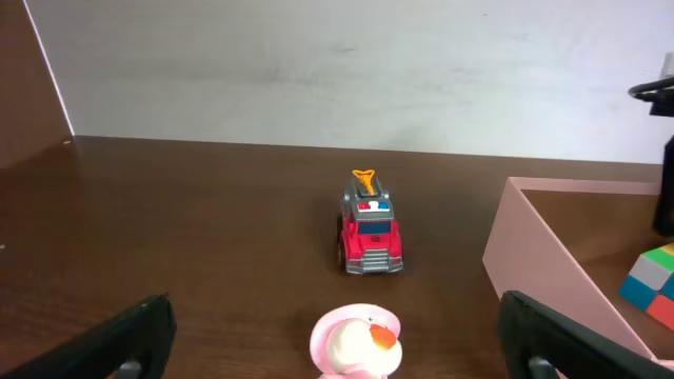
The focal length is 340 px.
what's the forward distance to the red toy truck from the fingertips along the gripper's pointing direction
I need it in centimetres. Close to 20.5 cm.
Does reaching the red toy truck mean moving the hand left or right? Looks like right.
